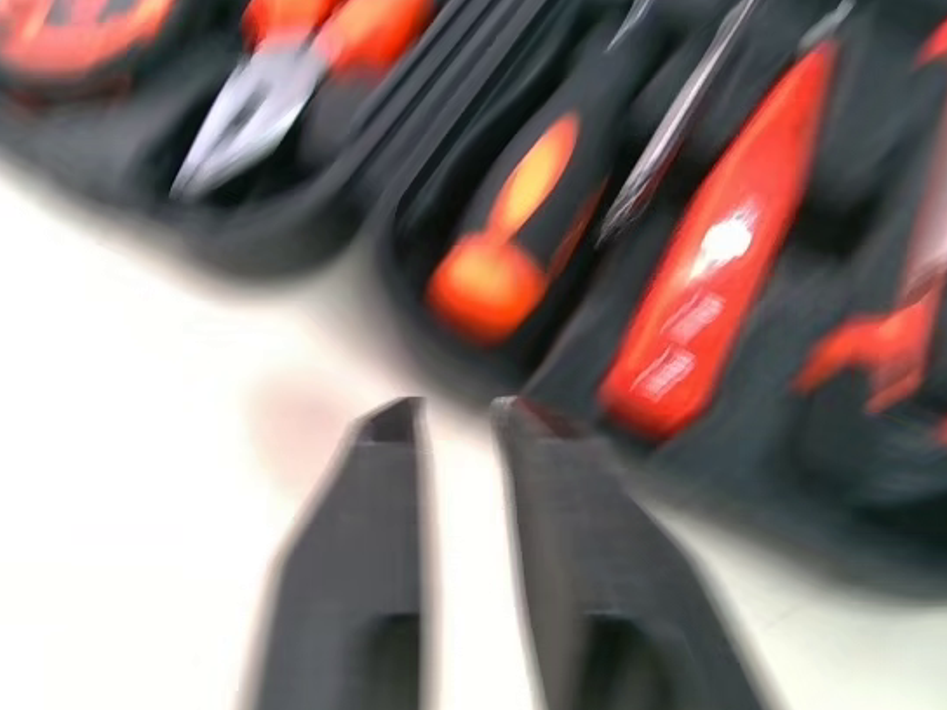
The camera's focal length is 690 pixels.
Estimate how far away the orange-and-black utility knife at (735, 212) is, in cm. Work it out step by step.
Actual size ≈ 1.9 cm
Edges: (697, 194), (785, 236)
Apparent size = √((785 - 697)² + (236 - 194)²) = 98 px
Depth = focal length · actual size / apparent size = 690 · 1.9 / 98 = 13.4 cm
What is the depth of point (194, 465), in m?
0.141
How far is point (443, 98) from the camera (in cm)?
15.0
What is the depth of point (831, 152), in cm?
14.9
